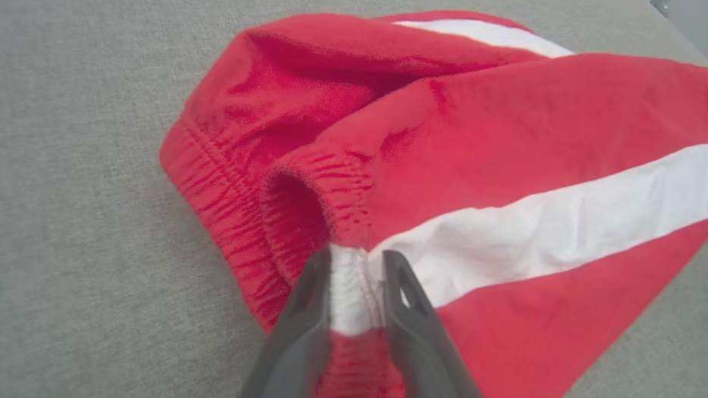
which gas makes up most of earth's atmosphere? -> nitrogen
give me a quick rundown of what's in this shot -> A gripper's two dark fingers are at the elasticated edge of a red garment with white stripes, lying on a grey fabric-like surface.
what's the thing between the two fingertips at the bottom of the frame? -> gathered edge of a red and white garment
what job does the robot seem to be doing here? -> picking up or handling clothing
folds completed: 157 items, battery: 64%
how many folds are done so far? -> 157 items
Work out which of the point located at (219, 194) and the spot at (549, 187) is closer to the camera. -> point located at (219, 194)
